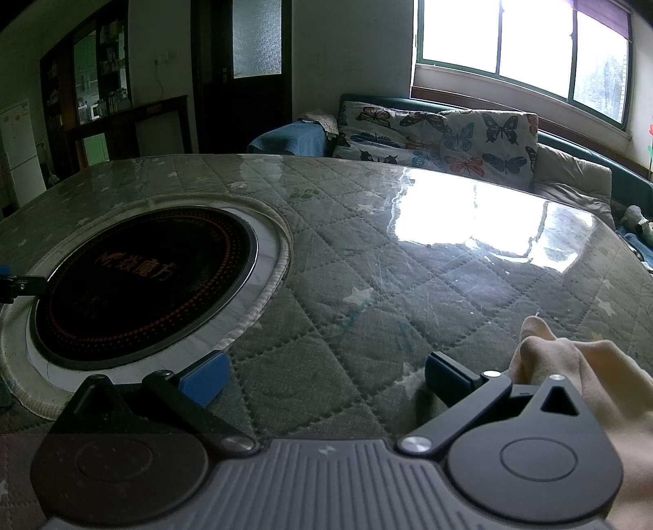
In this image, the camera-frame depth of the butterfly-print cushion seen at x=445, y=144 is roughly 142.9cm.
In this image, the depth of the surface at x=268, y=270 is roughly 23.8cm.
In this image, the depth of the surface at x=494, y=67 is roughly 172.7cm.
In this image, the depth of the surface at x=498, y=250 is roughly 25.9cm.
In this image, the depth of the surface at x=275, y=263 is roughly 24.3cm.
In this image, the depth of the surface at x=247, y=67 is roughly 211.0cm.
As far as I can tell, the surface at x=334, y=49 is 152.2cm from the camera.
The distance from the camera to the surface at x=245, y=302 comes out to 20.8cm.
